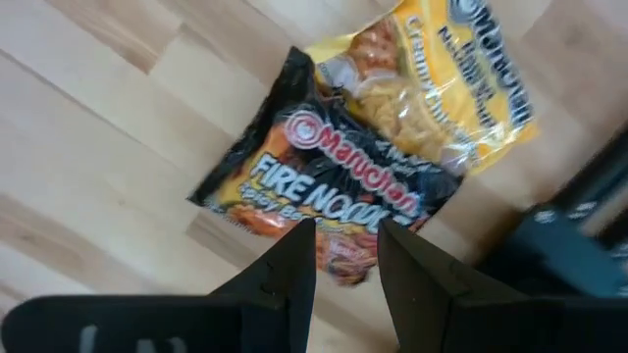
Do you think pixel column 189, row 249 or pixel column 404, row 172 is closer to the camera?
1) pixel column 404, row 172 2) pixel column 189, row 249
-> 1)
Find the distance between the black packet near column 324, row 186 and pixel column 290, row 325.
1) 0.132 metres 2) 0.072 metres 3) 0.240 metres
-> 1)
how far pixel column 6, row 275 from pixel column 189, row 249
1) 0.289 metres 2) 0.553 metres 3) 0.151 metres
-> 3)
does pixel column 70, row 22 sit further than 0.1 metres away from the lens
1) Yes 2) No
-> 1)
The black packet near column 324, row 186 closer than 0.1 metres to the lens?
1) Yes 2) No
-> 2)
